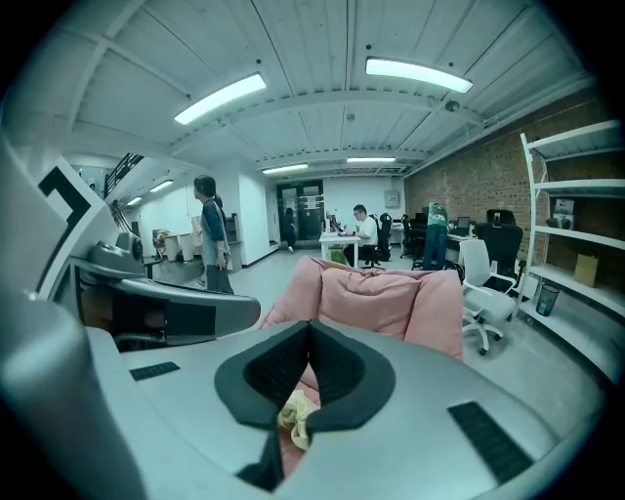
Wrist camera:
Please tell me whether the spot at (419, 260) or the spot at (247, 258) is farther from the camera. spot at (247, 258)
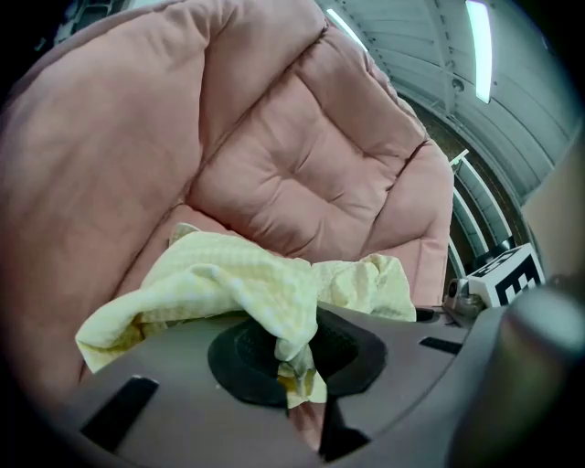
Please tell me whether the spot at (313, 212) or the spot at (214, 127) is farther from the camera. spot at (313, 212)
